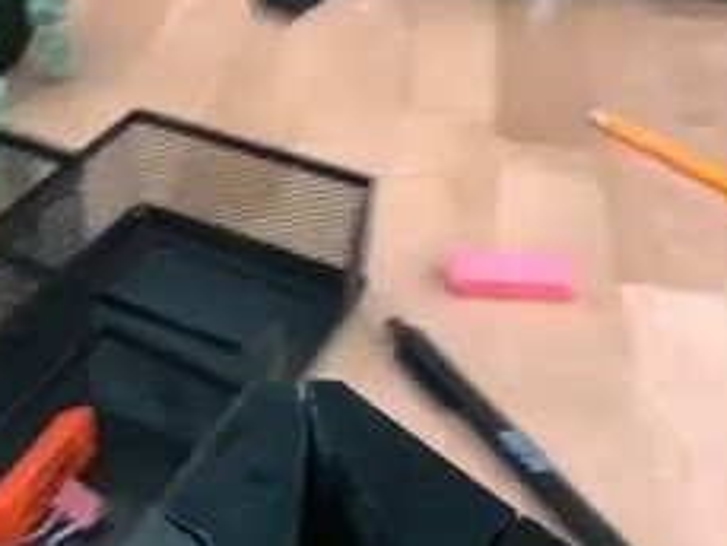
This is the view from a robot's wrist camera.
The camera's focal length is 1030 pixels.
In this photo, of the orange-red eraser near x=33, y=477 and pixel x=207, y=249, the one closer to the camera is the orange-red eraser near x=33, y=477.
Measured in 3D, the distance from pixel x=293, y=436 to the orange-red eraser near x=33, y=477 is 216 mm.
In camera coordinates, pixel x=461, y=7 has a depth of 628 mm.
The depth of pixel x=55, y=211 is 277 mm.
